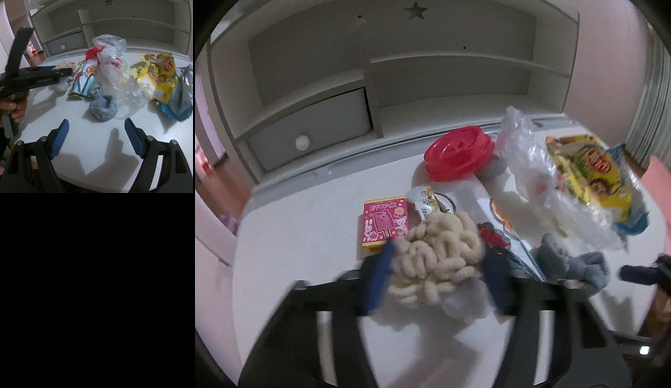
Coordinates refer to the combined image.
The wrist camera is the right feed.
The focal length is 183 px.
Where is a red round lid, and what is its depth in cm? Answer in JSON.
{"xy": [458, 154], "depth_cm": 17.4}
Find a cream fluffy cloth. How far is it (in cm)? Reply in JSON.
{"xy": [445, 248], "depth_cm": 10.2}
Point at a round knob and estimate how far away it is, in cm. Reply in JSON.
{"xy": [302, 143], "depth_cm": 22.4}
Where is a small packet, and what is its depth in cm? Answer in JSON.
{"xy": [426, 200], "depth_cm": 17.0}
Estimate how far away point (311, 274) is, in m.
0.134
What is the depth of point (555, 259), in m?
0.120
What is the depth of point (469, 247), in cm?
10.1
